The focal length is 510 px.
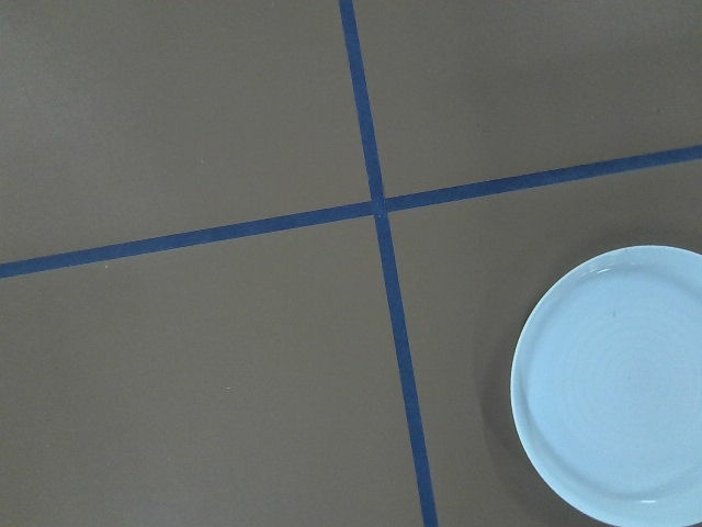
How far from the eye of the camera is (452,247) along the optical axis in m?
0.359

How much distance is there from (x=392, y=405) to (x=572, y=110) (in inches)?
9.81

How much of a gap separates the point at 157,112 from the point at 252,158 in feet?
0.266

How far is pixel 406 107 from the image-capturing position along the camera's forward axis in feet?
1.184

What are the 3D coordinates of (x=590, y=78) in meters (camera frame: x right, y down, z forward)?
(0.179, -0.151, 0.356)

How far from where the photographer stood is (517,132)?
14.08 inches

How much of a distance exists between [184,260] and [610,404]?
32.2 cm

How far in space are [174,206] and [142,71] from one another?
10.6 centimetres

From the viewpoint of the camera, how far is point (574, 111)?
0.356 metres

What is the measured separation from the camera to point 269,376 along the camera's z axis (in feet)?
1.194

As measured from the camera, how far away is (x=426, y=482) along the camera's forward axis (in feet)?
1.176

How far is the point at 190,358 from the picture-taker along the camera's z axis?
0.366 meters

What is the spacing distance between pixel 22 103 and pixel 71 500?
1.000 feet

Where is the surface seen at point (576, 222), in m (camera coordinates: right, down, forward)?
(0.166, -0.046, 0.356)

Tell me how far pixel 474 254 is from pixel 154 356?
0.244 metres

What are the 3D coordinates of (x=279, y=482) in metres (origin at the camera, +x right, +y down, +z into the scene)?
(-0.047, 0.142, 0.363)

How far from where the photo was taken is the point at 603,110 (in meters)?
0.355

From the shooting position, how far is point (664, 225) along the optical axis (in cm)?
35.3
